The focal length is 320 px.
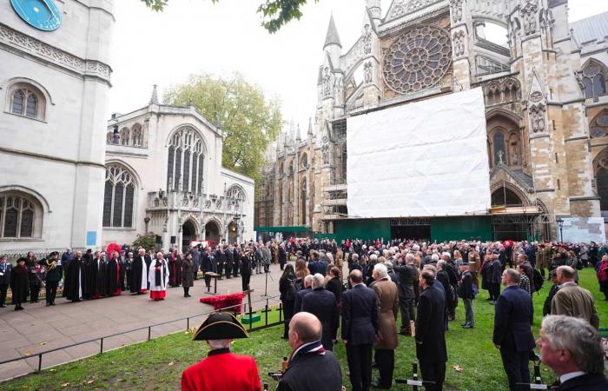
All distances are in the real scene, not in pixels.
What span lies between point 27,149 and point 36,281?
5.99m

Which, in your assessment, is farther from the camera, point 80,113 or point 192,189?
point 192,189

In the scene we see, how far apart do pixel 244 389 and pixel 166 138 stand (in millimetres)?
23667

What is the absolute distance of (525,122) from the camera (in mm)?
22344

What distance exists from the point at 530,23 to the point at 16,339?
30.5 metres

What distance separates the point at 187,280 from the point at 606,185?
36432mm

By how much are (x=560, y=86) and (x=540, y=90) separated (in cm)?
514

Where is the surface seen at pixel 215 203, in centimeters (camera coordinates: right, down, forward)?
(-660, 62, 2419)

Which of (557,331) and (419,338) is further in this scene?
(419,338)

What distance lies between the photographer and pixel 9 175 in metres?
12.4

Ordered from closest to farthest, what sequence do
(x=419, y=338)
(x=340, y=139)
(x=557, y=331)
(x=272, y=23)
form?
(x=557, y=331) < (x=419, y=338) < (x=272, y=23) < (x=340, y=139)

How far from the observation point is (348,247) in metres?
23.7

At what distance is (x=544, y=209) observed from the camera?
2048 cm

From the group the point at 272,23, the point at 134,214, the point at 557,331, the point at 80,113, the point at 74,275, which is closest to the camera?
the point at 557,331

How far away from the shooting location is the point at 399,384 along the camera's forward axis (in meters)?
4.73

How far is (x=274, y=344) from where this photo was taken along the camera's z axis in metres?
6.33

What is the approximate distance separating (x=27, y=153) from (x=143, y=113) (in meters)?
11.5

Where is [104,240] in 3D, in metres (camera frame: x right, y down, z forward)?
(-12.32, 2.76, 19.98)

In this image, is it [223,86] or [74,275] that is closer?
[74,275]

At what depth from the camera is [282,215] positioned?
142 feet

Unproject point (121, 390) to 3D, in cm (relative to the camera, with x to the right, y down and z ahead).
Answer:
(-255, 272, 451)

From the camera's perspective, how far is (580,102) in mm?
23219

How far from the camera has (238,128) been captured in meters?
31.9
